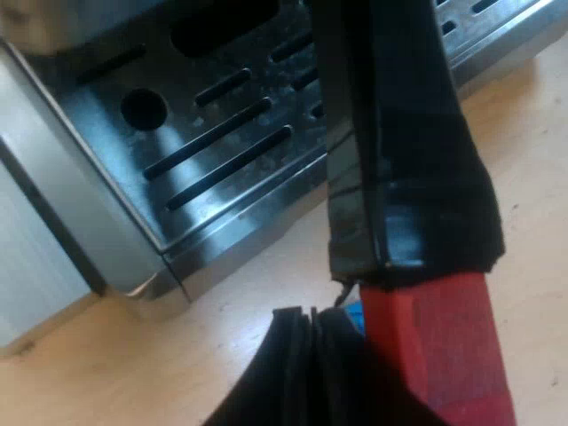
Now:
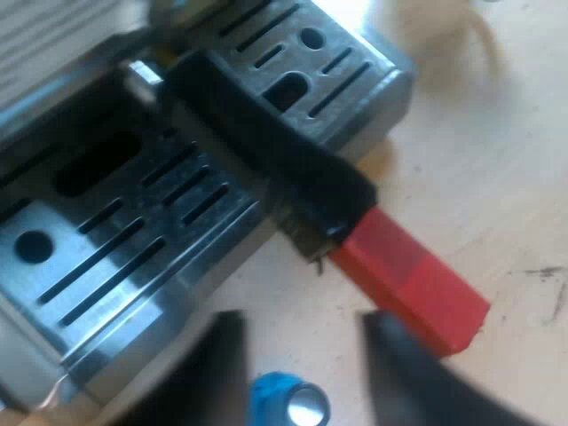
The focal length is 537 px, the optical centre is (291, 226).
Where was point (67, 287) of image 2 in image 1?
[178, 164]
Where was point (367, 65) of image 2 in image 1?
out of view
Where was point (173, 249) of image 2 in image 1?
[298, 144]
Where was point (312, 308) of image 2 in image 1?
hidden
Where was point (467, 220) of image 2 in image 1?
out of view
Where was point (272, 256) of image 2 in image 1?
hidden
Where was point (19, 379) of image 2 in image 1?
[114, 260]
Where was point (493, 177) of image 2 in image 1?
out of view
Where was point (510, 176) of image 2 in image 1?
out of view
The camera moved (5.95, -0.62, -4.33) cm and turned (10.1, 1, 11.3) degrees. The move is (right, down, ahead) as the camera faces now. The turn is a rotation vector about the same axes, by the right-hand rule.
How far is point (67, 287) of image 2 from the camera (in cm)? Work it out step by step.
Same point in image 1: (178, 164)
Lens distortion: small
Corrected for the turn = (178, 164) rotated by (-10.1, -1, -11.3) degrees = (168, 283)
Parallax in x = 168 − 67 = 101 px
Pixels from centre = 168 − 291 = -123 px
Depth = (focal length × move right − pixels from centre × move ahead) ÷ parallax = (537 × 5.95 − (-123) × (-4.33)) ÷ 101 = (3195.15 − 532.59) ÷ 101 = 2662.56 ÷ 101 = 26.4 cm
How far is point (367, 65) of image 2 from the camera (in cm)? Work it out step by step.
Same point in image 1: out of view, so can't triangulate
Estimated depth ≈ 36.8 cm
